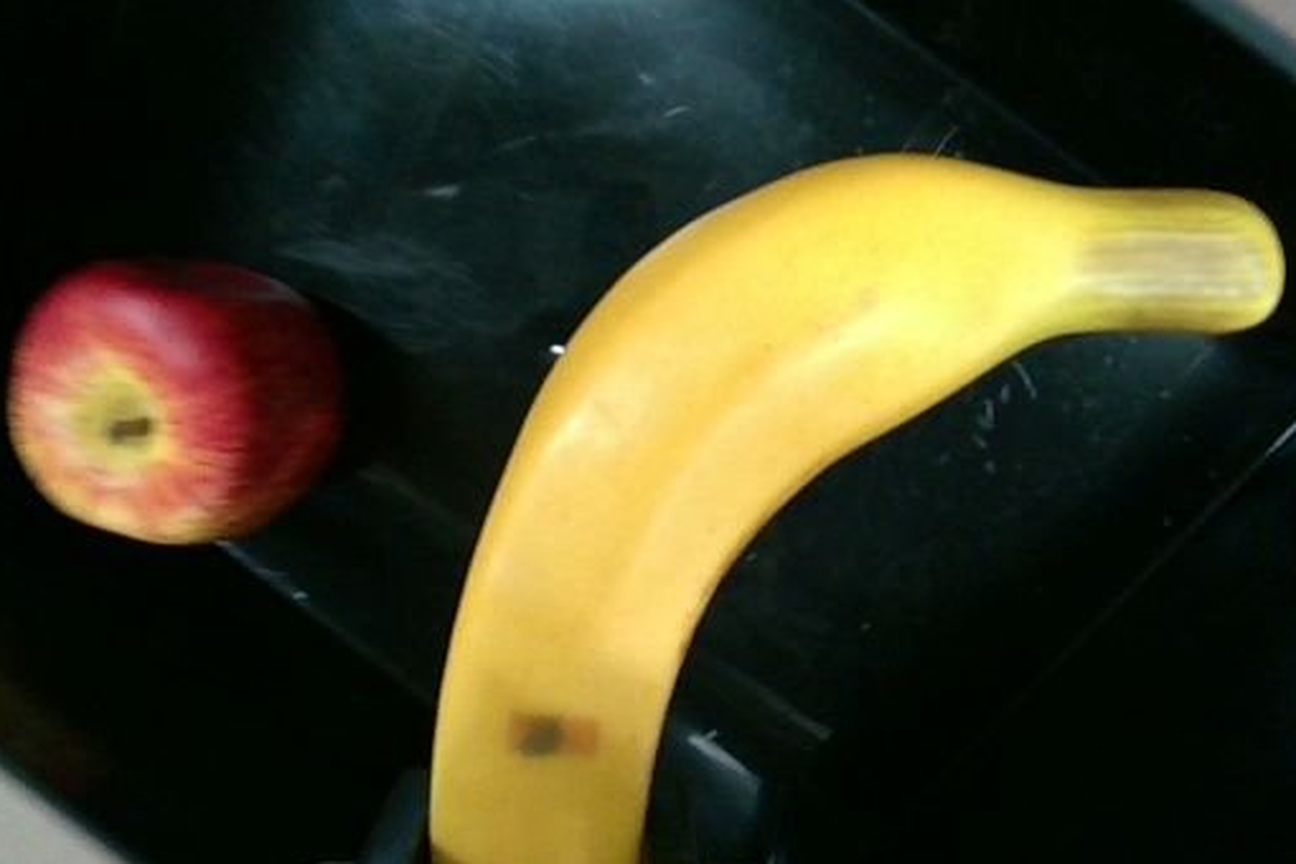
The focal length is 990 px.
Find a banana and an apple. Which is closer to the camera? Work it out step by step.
Banana: at (646, 514), depth ≈ 12.7 cm
Apple: at (171, 402), depth ≈ 21.4 cm
Comparison: 12.7 < 21.4
Closer to the camera: banana
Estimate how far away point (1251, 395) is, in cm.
22.2
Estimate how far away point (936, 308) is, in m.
0.117
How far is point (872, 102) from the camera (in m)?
0.224
